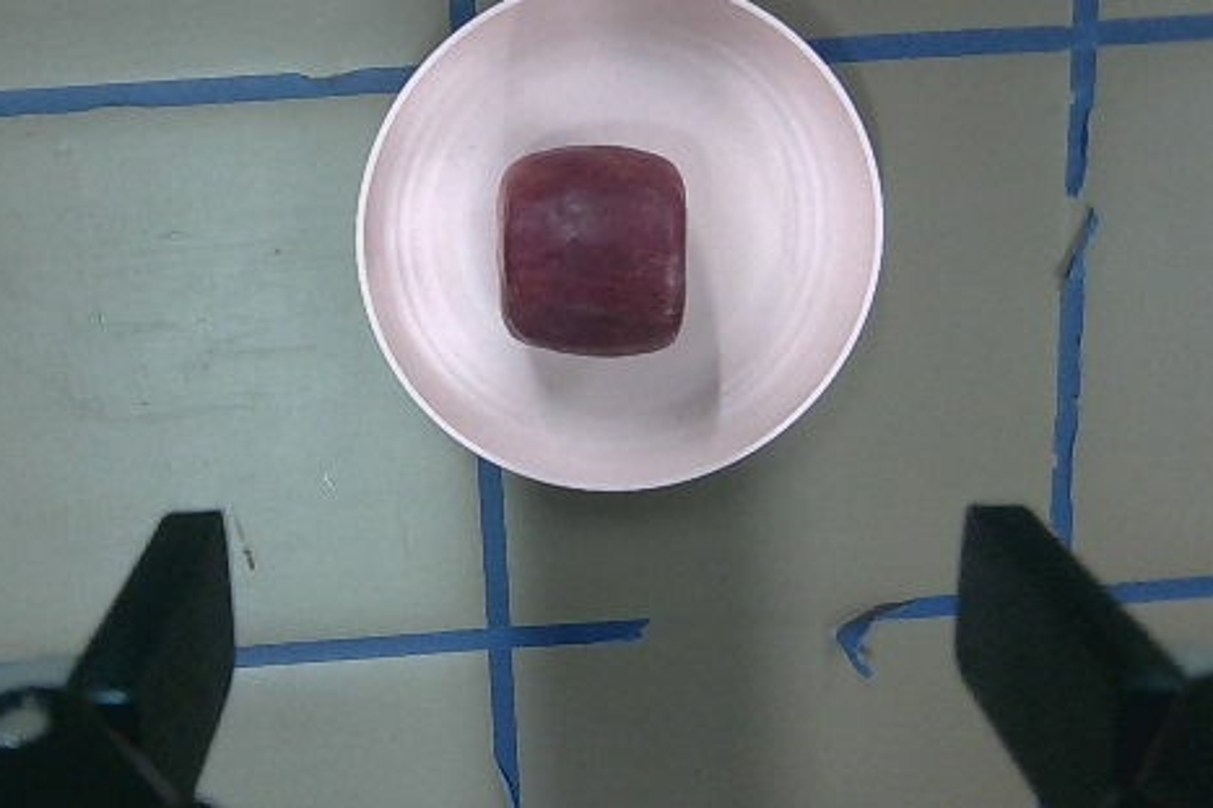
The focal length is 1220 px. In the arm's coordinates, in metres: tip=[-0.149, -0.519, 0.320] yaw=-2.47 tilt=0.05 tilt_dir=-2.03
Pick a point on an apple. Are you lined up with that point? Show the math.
Apple: pixel (593, 248)
Spot straight below the gripper: (519, 226)
Error right in the picture ≈ 0.024 m
Error up in the picture ≈ -0.007 m
Picture right, in the arm's axes = (cos(yaw), sin(yaw)) = (cos(-2.47), sin(-2.47)) = (-0.783, -0.622)
Picture up, in the arm's axes = (-sin(yaw), cos(yaw)) = (0.622, -0.783)
Move = error right · picture right + error up · picture up = 0.024 · (-0.783, -0.622) + (-0.007) · (0.622, -0.783) = (-0.023, -0.009) m
New position = tip + move = (-0.149, -0.519) + (-0.023, -0.009) = (-0.172, -0.528) m
Length of the move = √((-0.023)² + (-0.009)²) = 0.025 m
Lined up (within 0.02 m)? 0.025 ≥ 0.02, so no
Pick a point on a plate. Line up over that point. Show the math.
Plate: pixel (435, 341)
Spot straight below the gripper: (519, 226)
Error right in the picture ≈ -0.031 m
Error up in the picture ≈ -0.056 m
Picture right, in the arm's axes = (cos(yaw), sin(yaw)) = (cos(-2.47), sin(-2.47)) = (-0.783, -0.622)
Picture up, in the arm's axes = (-sin(yaw), cos(yaw)) = (0.622, -0.783)
Move = error right · picture right + error up · picture up = -0.031 · (-0.783, -0.622) + (-0.056) · (0.622, -0.783) = (-0.011, 0.063) m
New position = tip + move = (-0.149, -0.519) + (-0.011, 0.063) = (-0.160, -0.456) m
Length of the move = √((-0.011)² + 0.063²) = 0.064 m
Lined up before the move (within 0.02 m)? 0.064 ≥ 0.02, so no
